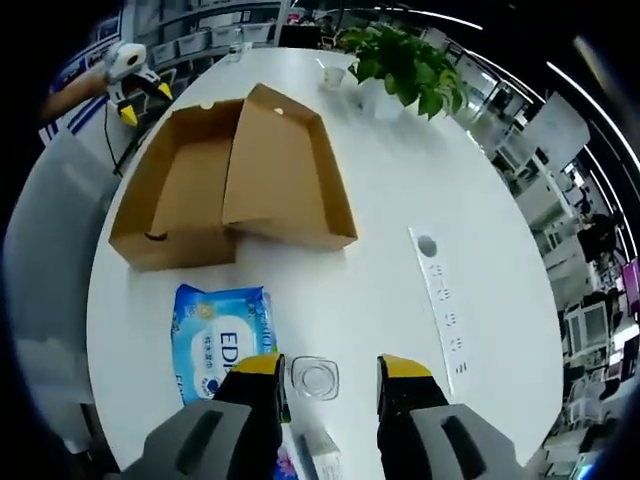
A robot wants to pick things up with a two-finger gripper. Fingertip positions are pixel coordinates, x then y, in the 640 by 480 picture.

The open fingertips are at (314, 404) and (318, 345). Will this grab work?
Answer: Yes

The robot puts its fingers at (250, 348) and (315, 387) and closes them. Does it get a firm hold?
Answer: No

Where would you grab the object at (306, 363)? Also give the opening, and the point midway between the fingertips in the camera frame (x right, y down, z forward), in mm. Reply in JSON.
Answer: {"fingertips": [[286, 397], [330, 353]], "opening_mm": 49, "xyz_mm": [-16, 91, 143]}

